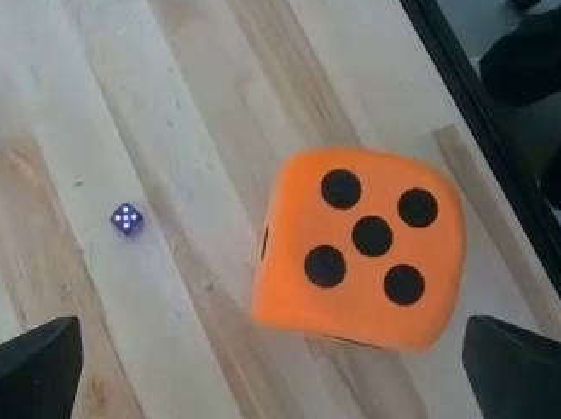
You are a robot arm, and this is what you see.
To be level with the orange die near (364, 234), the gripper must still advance 11.3 cm.
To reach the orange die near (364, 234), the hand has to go right.
